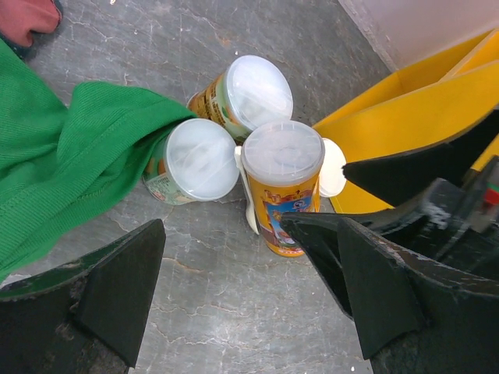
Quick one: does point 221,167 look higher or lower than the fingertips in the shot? Point 221,167 is higher in the shot.
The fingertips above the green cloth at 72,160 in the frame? No.
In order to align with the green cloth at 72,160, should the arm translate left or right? Pretty sure it's left.
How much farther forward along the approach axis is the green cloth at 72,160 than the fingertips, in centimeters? It's 7.3 centimeters.
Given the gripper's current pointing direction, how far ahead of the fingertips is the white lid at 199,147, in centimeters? Roughly 10.0 centimeters ahead of the tips.
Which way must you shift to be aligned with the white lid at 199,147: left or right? For the white lid at 199,147, it's left.
